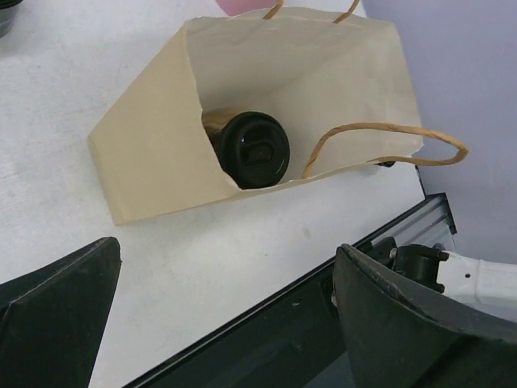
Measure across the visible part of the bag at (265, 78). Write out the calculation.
True size ≈ 27.7 cm
Opposite edges: (107, 112), (402, 50)
Size in pixels = √((402 - 107)² + (112 - 50)²) = 301 px
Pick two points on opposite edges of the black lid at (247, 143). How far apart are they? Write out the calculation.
True size ≈ 8.6 cm
Opposite edges: (228, 124), (281, 177)
Size in pixels = √((281 - 228)² + (177 - 124)²) = 75 px
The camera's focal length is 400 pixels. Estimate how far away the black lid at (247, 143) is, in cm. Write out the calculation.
Depth = focal length · true size / size in pixels = 400 · 8.6 / 75 = 45.9 cm
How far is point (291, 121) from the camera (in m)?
0.473
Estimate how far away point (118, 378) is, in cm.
44.4
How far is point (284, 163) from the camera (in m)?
0.445
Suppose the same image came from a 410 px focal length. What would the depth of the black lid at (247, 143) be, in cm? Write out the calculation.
Depth = focal length · true size / size in pixels = 410 · 8.6 / 75 = 47.0 cm
